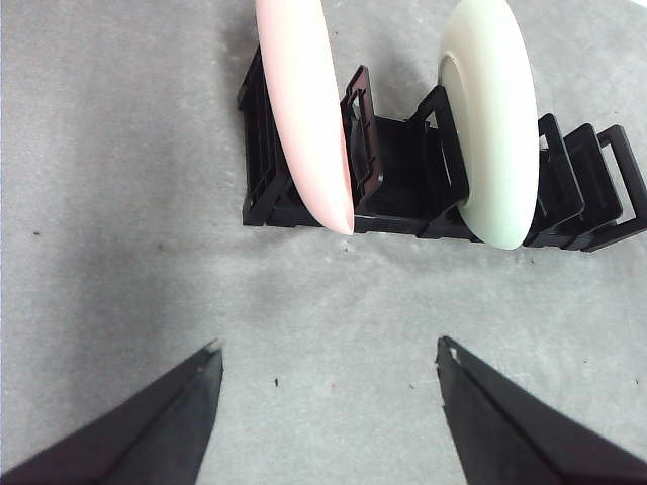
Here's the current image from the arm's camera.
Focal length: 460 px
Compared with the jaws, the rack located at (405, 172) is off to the right.
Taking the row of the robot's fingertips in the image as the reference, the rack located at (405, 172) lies above it.
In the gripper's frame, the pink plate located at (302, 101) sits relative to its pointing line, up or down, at 56 millimetres up.
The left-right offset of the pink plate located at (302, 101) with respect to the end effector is 16 millimetres left.
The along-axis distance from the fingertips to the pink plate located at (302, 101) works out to 150 millimetres.
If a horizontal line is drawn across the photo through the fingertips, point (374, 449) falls below it.
